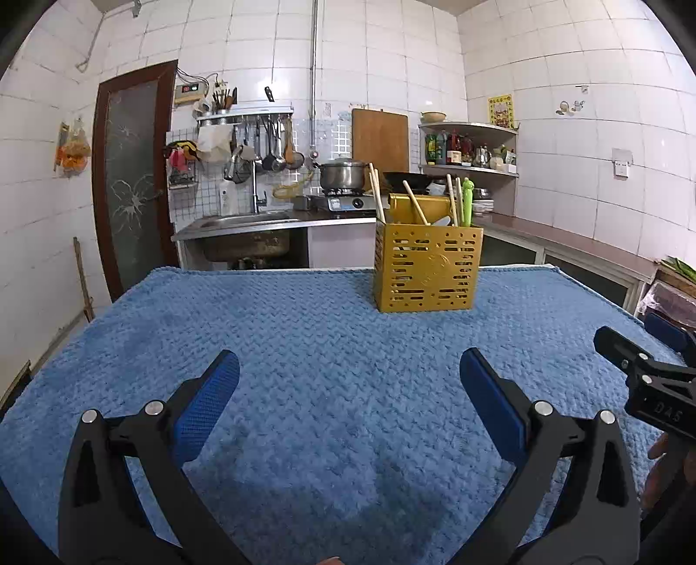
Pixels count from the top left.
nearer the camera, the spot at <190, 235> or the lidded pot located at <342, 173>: the spot at <190, 235>
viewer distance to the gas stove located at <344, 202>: 1.2 meters
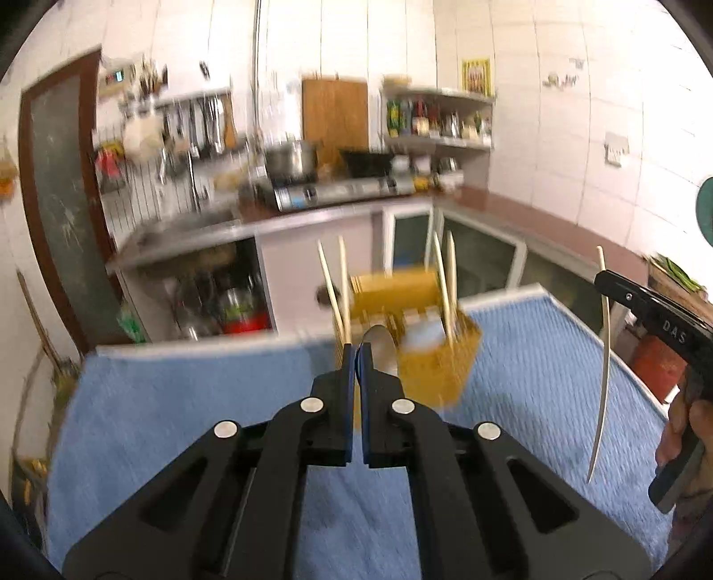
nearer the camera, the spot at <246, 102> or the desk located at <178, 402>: the desk located at <178, 402>
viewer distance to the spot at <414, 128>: 1.5 meters
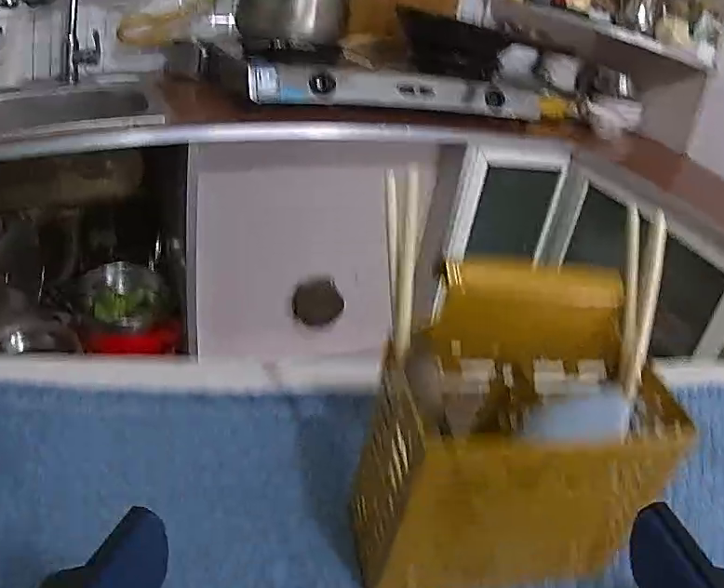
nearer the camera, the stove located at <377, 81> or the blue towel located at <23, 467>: the blue towel
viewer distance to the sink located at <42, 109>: 1.0 meters
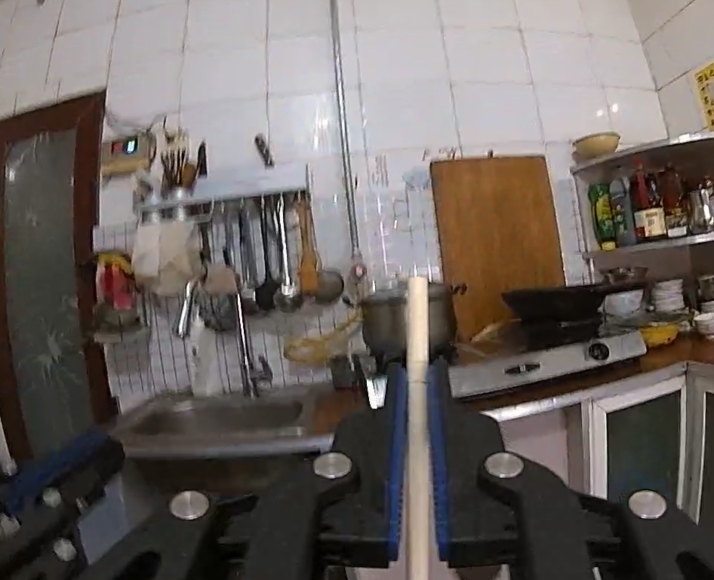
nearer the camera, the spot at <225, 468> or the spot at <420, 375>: the spot at <420, 375>
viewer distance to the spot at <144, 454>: 0.9 meters
